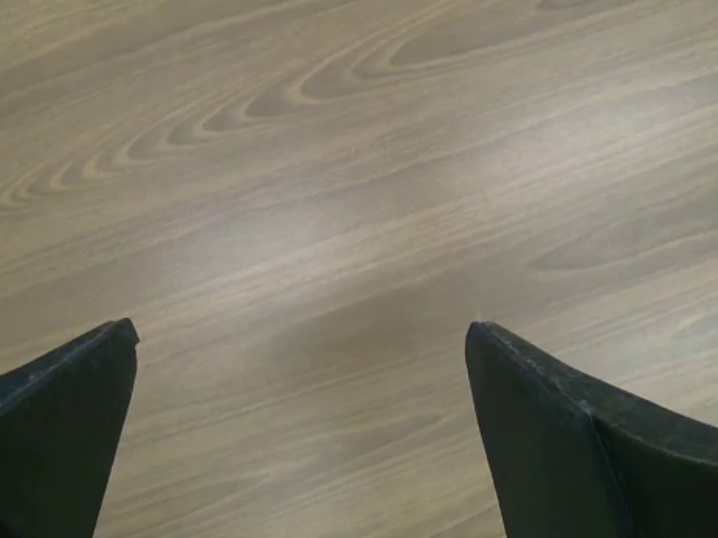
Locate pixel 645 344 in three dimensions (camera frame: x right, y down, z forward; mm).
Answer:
(171, 45, 371)

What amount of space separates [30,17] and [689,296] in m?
0.437

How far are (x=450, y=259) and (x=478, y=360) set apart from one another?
0.745 ft

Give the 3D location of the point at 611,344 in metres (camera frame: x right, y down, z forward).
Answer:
(0.151, 0.045, 0.370)

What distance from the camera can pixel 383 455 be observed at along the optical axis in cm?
36.6

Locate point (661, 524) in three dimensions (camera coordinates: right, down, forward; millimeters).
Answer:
(33, 28, 68)

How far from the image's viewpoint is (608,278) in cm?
37.0

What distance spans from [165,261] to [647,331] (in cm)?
29.3

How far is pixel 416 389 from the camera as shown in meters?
0.366

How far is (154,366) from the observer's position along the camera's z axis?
1.187 feet

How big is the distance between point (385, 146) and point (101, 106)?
17.6 centimetres

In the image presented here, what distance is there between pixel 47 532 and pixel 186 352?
0.872 feet

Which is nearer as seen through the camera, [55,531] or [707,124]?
[55,531]

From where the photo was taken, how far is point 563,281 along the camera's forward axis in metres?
0.370

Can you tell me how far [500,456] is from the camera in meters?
0.128

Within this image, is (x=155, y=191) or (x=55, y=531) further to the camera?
(x=155, y=191)

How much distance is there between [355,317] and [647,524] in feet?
0.975

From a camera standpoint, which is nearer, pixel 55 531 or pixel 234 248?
pixel 55 531

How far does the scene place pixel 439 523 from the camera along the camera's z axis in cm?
36.7

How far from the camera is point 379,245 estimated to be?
1.202 feet

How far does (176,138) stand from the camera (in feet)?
1.191
